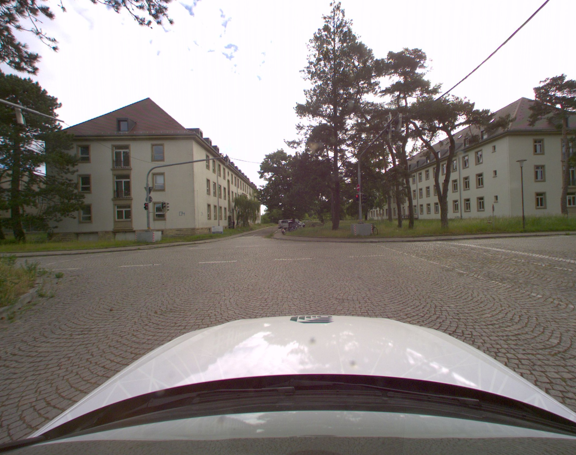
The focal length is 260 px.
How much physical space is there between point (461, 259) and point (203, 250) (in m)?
12.5

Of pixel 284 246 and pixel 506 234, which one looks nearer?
pixel 284 246

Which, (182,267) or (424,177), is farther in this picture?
(424,177)

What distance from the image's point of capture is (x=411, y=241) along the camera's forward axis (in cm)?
1664

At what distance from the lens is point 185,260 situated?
37.1ft

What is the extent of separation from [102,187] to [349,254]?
107 feet

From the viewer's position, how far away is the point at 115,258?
1301 cm

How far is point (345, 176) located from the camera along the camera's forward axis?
2561 cm

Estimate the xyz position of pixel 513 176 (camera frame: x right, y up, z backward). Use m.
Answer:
(29.21, 6.45, -30.77)

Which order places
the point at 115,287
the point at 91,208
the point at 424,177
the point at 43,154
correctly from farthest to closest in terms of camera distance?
the point at 424,177 → the point at 91,208 → the point at 43,154 → the point at 115,287

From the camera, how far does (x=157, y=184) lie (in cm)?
3181

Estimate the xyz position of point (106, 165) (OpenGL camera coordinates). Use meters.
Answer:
(-21.07, 7.27, -31.73)

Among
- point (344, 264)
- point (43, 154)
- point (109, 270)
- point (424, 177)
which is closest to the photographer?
point (344, 264)

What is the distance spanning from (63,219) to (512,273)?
1610 inches

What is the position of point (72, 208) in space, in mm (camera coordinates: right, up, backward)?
(-21115, 1855, -27159)

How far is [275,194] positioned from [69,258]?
93.5ft

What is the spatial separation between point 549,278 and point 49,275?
14495 mm

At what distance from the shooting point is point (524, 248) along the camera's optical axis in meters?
10.6

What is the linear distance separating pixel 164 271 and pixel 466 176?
45.7 m

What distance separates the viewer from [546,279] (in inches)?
228

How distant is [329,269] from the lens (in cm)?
778

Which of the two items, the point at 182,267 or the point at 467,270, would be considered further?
the point at 182,267

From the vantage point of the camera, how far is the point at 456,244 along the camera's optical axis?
42.7ft
